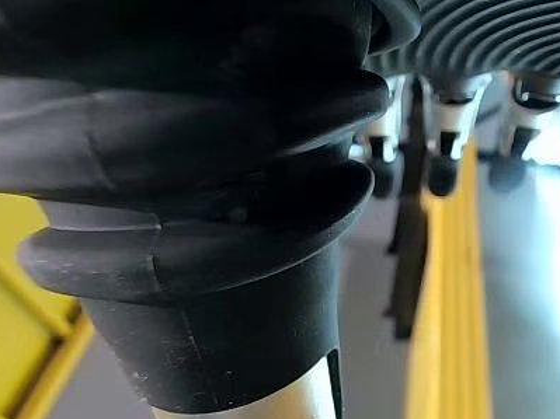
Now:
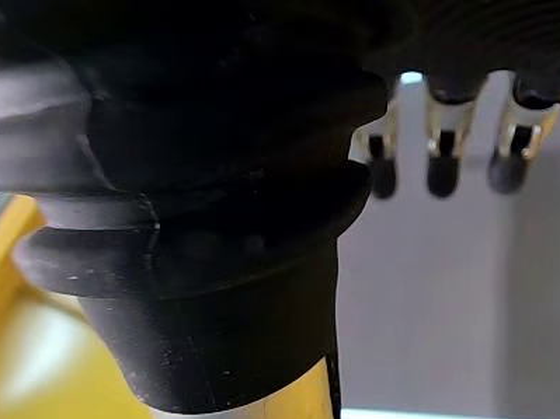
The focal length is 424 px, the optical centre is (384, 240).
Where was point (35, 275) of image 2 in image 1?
on the gripper
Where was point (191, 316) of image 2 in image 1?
on the gripper
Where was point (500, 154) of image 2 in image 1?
on the gripper
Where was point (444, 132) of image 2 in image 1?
on the gripper
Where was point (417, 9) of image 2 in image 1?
on the gripper
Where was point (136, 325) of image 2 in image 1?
on the gripper
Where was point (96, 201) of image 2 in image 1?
on the gripper
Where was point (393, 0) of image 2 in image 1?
on the gripper
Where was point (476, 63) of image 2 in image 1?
on the gripper
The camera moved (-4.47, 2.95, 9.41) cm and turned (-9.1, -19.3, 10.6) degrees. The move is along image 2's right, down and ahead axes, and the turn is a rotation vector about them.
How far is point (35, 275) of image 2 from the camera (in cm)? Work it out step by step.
In image 1: it moves with the camera, so can't triangulate
Estimated depth ≈ 6.0 cm
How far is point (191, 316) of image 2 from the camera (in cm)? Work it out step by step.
In image 1: it moves with the camera, so can't triangulate
Estimated depth ≈ 6.3 cm
